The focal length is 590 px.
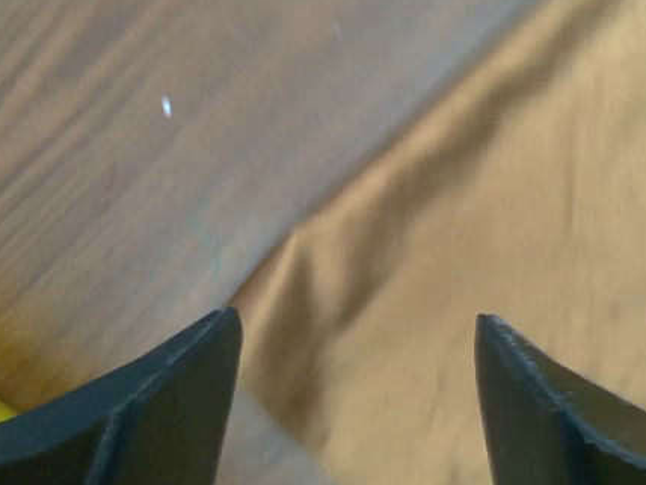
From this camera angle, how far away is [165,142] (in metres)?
0.285

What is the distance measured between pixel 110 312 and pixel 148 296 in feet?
0.066

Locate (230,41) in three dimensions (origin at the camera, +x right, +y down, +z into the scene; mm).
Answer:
(-43, -94, 278)

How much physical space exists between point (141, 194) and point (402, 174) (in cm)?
12.4

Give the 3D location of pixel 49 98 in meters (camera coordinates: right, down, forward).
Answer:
(-0.130, -0.069, 0.294)

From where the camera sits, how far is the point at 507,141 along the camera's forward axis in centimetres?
25.7

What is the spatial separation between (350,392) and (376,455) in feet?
0.104

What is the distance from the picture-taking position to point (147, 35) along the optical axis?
11.19 inches

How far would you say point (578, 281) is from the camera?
0.254m

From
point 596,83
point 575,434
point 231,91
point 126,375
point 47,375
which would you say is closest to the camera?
point 575,434

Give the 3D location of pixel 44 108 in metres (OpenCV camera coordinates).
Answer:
(-0.132, -0.064, 0.294)

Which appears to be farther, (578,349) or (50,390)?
(50,390)

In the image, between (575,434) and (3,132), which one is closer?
(575,434)

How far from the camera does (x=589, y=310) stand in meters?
0.254

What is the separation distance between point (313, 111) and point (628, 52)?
5.70 inches

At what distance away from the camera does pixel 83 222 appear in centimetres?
29.4

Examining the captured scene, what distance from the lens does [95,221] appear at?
0.292m

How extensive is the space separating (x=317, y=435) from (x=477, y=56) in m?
0.189

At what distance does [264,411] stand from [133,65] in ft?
0.571

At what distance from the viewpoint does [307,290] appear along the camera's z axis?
276mm

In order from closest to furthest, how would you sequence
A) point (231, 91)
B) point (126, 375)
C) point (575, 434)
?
point (575, 434) < point (126, 375) < point (231, 91)

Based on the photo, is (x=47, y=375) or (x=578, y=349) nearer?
(x=578, y=349)

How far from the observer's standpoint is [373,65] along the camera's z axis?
267 mm
